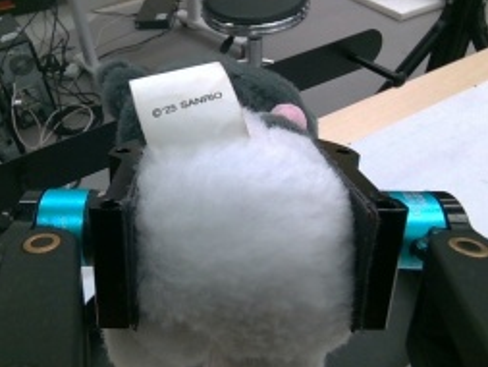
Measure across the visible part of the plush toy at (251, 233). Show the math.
True size ~ 4.0 cm
Endpoints: (135, 210), (351, 254)
Apparent size = sqrt((351 - 135)**2 + (254 - 210)**2) = 220 px
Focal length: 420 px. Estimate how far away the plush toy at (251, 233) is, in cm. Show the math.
Depth = focal length * true size / apparent size = 420 * 4.0 / 220 = 7.6 cm
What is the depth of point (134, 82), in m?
0.091
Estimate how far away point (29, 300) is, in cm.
5.6
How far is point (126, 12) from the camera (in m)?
2.374
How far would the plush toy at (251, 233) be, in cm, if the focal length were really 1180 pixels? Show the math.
Depth = focal length * true size / apparent size = 1180 * 4.0 / 220 = 21.5 cm
